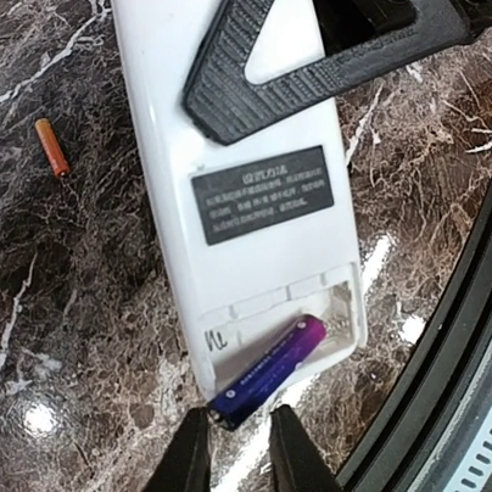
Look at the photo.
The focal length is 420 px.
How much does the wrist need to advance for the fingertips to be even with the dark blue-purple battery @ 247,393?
0.9 cm
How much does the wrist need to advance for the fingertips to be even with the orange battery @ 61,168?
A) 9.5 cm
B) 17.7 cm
B)
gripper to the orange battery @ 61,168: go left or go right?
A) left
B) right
A)
